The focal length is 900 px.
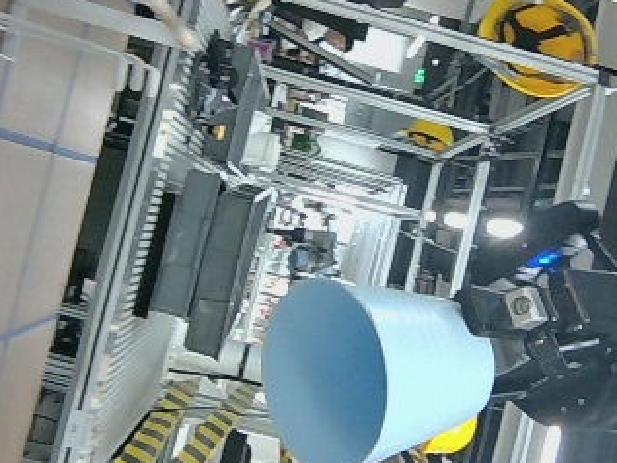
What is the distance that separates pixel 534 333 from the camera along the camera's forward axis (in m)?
0.47

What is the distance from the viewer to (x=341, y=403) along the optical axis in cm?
45.0

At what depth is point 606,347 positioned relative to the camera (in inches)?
19.27

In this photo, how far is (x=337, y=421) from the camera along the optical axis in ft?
1.47

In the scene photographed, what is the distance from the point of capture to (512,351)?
50.6 centimetres

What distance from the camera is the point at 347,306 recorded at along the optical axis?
459 millimetres

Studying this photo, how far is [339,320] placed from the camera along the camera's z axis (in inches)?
17.94

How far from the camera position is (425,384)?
0.44m

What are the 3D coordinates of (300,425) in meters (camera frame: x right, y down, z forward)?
(-0.004, 0.096, 0.451)

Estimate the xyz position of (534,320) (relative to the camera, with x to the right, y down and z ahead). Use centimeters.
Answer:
(11.7, 4.6, 46.4)

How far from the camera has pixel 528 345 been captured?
0.48m

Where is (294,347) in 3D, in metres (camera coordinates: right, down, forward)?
(-0.007, 0.059, 0.463)
